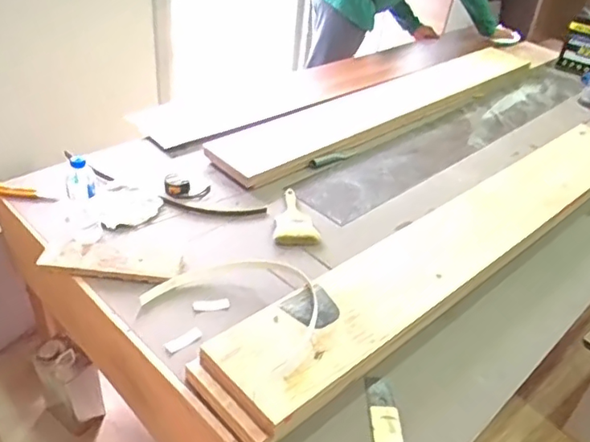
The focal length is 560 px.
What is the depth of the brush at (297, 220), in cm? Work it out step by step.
Edges: (291, 188), (291, 246)
Actual span across the line of sight ~ 14.7 cm
Apparent span = 246 - 188 = 58 px
Depth = focal length * actual span / apparent span = 560 * 14.7 / 58 = 141.9 cm
